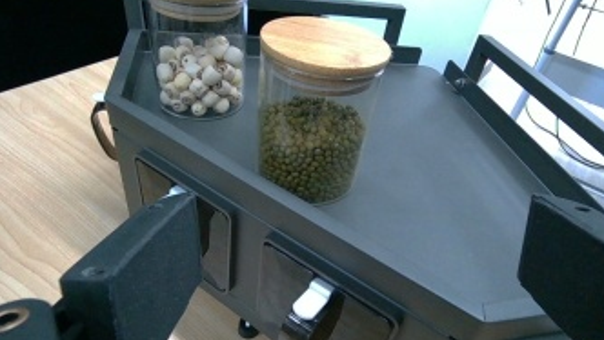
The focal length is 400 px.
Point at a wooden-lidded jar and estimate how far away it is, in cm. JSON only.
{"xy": [324, 57], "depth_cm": 18.3}
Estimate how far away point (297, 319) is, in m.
0.198
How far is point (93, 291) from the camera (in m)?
0.061
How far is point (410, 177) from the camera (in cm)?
26.7
